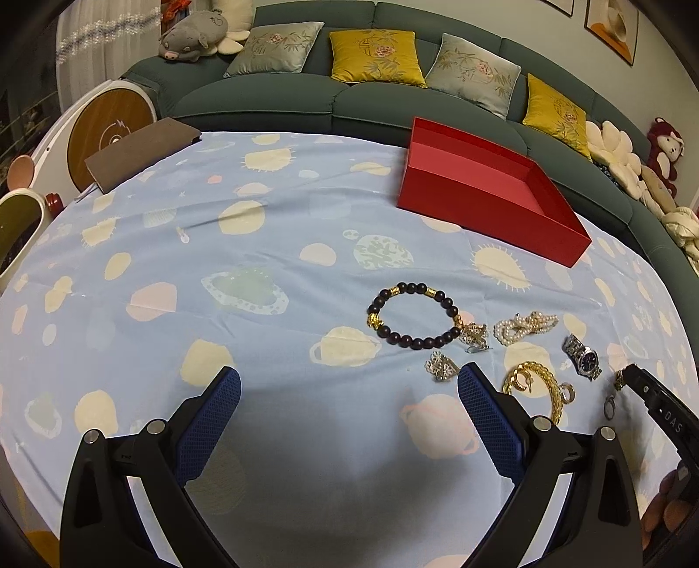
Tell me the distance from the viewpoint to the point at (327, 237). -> 23.3 cm
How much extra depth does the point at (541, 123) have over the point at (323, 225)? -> 60.6 cm
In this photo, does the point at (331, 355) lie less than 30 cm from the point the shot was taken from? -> yes
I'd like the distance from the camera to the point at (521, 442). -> 5.9 cm
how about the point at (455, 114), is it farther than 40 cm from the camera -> yes
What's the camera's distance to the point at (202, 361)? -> 14.7 cm
